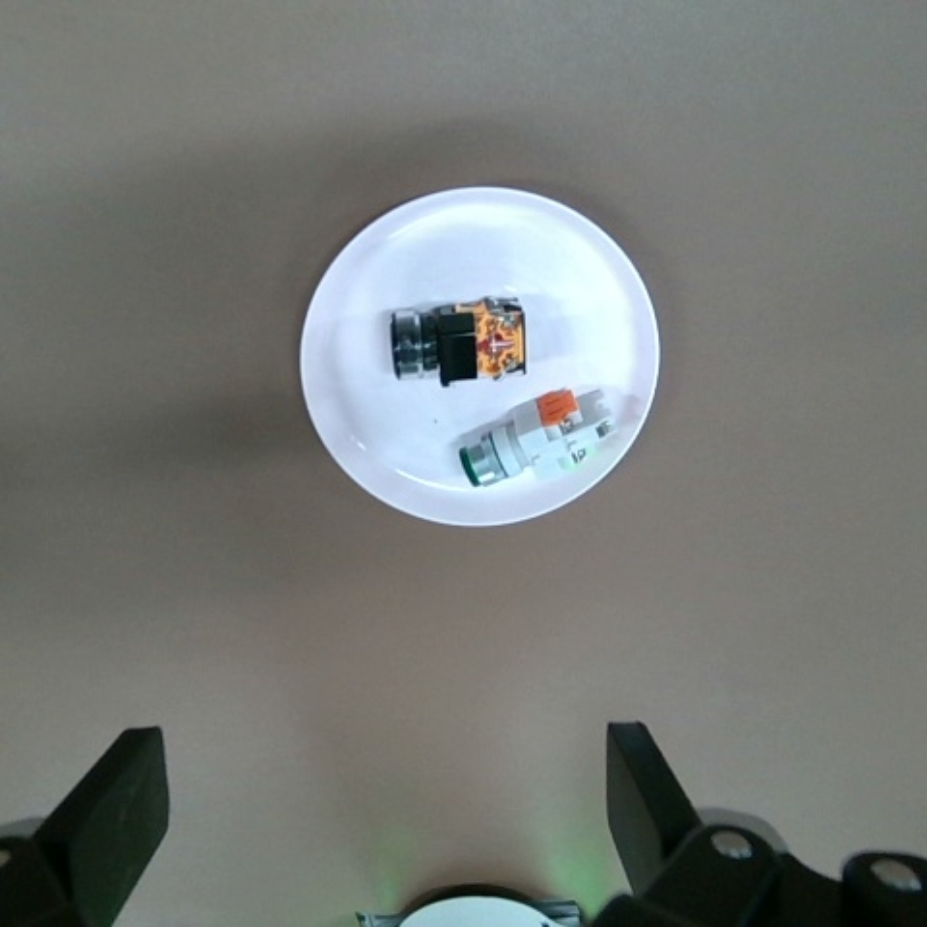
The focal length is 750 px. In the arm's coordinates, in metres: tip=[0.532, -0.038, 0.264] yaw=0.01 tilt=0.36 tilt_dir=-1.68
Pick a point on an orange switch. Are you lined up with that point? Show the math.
Orange switch: pixel (460, 342)
Spot straight below the gripper: (428, 371)
Error right in the image ~ 0.016 m
Error up in the image ~ 0.016 m
Image right, in the arm's axes = (cos(yaw), sin(yaw)) = (cos(0.01), sin(0.01)) = (1.000, 0.010)
Image up, in the arm's axes = (-sin(yaw), cos(yaw)) = (-0.010, 1.000)
Move = error right * image right + error up * image up = 0.016 * (1.000, 0.010) + 0.016 * (-0.010, 1.000) = (0.016, 0.016) m
Goal = tip + move = (0.532, -0.038) + (0.016, 0.016) = (0.548, -0.022) m
Length of the move = sqrt(0.016**2 + 0.016**2) = 0.023 m
Lined up (within 0.02 m)? 0.023 >= 0.02, so no
